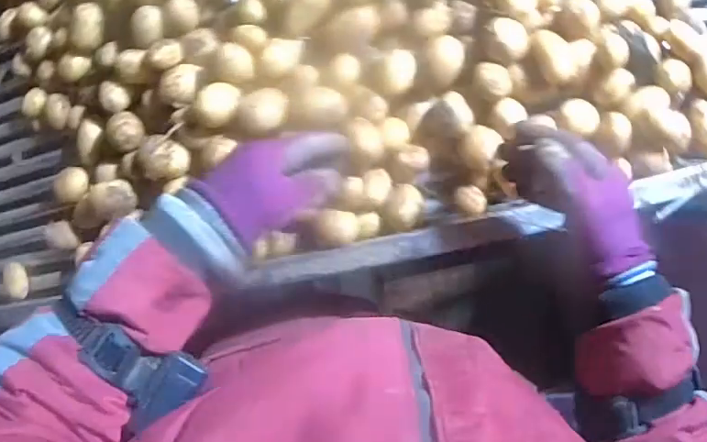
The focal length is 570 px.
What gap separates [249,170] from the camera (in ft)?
1.354

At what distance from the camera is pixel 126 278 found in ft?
1.140

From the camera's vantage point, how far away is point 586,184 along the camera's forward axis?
394 mm

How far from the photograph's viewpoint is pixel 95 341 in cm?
34.5

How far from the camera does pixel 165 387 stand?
1.174 ft
